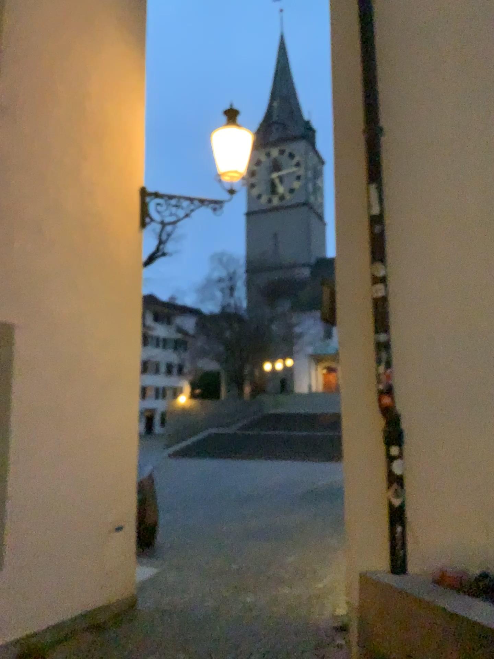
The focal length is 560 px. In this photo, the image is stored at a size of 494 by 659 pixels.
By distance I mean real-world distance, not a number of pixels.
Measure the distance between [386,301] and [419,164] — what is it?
95 centimetres

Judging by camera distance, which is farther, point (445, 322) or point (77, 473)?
point (77, 473)

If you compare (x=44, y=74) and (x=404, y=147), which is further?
(x=44, y=74)

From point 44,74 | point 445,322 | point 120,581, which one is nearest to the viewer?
point 445,322

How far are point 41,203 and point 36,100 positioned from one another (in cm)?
81

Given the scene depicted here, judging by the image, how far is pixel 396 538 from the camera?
3605mm

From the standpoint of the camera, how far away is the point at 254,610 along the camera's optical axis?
456 centimetres

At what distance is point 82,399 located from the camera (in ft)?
15.3

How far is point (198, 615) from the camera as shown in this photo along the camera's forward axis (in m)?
4.55

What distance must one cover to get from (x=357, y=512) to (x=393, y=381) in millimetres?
879

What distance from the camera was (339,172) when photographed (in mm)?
3934

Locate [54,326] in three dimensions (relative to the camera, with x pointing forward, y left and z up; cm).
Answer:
(439, 151, -4)

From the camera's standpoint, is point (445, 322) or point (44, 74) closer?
point (445, 322)

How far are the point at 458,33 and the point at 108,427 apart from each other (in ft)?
13.5

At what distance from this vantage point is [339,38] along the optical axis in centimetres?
404

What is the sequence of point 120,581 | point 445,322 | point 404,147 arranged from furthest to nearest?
point 120,581 > point 404,147 > point 445,322

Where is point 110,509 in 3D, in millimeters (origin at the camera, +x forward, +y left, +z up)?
(4934, 1200, -1661)

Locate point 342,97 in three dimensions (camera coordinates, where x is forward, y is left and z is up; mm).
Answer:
(3996, -691, 1612)

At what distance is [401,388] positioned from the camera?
3.64 meters

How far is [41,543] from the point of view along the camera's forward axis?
13.6 feet

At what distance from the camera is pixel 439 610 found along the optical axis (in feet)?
9.44

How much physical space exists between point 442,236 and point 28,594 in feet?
12.5

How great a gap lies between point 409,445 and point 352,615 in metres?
1.11
